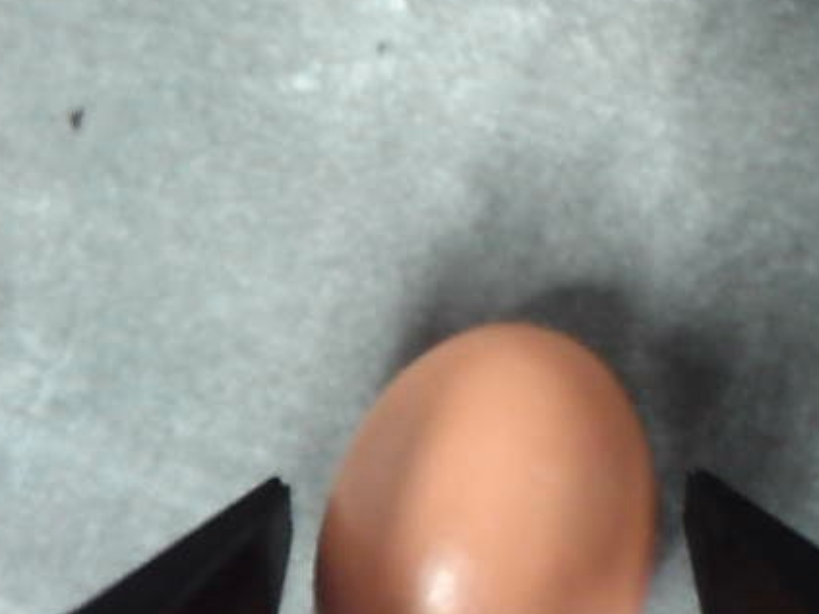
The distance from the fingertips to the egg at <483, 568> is 2 centimetres.
